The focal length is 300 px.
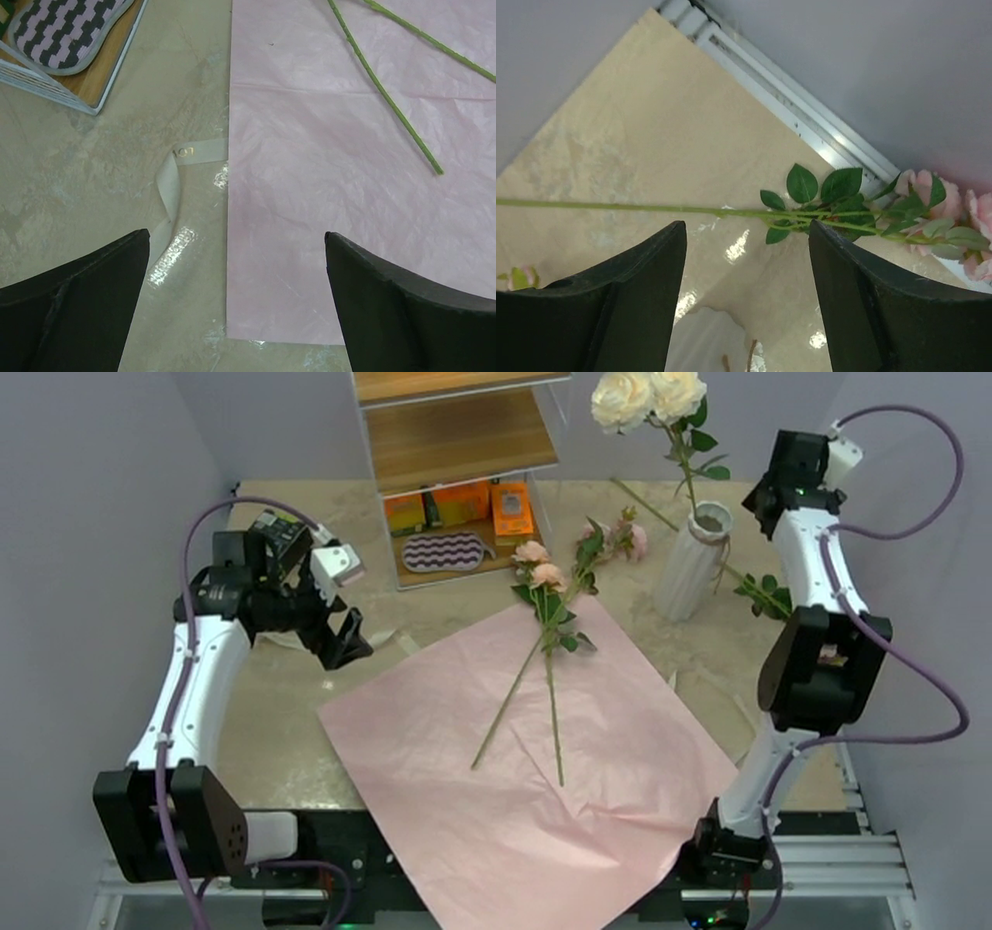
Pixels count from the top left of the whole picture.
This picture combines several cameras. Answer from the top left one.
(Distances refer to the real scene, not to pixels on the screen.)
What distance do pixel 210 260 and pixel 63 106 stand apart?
0.763ft

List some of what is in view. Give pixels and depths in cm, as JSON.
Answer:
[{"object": "cream ribbon", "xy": [174, 167], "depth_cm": 30.9}]

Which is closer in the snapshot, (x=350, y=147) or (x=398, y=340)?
(x=398, y=340)

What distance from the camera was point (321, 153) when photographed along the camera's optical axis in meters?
0.334

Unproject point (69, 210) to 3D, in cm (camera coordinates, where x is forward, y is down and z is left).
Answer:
(31.9, 2.3, 19.6)

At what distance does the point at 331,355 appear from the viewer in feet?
1.043

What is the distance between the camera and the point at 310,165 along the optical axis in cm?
33.2

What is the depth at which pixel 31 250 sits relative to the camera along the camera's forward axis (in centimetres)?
31.3

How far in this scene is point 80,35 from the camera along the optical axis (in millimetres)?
304

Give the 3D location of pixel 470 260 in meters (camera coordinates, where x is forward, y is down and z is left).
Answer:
(0.327, 0.079, -0.238)

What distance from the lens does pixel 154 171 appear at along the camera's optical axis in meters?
0.327

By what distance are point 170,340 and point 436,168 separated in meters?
0.343

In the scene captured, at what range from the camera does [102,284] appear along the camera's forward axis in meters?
0.100

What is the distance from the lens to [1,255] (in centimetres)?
31.1

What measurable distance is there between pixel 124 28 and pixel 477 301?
1.245 ft

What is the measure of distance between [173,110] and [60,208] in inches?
6.30
